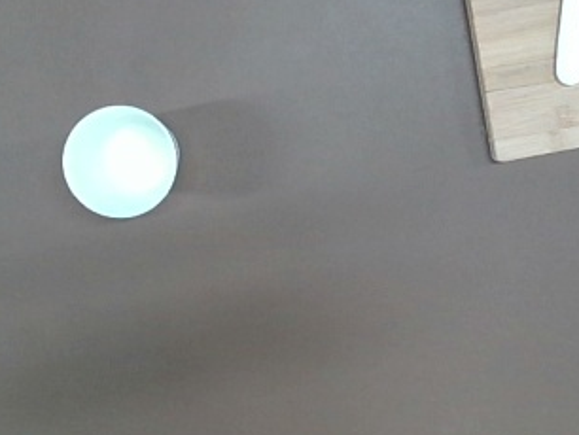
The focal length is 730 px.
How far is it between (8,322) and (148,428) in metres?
0.14

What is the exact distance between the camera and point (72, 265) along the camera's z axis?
59.5 centimetres

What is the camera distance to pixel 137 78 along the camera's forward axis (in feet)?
1.87

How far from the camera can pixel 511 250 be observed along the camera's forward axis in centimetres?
57.7

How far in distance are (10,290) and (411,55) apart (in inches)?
14.50

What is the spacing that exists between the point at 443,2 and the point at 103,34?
10.33 inches

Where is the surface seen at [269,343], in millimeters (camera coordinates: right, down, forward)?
(-15, 101, 597)

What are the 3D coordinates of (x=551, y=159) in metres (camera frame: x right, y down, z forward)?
(0.207, -0.046, 0.565)

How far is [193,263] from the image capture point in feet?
1.94

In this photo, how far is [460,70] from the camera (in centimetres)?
55.7

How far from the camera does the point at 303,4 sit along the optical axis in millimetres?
555

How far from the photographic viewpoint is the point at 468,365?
594mm

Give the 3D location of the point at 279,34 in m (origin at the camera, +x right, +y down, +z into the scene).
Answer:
(-0.008, -0.140, 0.559)

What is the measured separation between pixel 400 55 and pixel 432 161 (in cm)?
8.6

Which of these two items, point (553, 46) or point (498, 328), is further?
point (498, 328)

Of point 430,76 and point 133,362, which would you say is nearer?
point 430,76

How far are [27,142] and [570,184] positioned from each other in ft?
1.41

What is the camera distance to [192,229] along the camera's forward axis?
0.59 meters

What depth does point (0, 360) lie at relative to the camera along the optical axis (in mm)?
609

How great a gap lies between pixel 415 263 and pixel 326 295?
0.08m
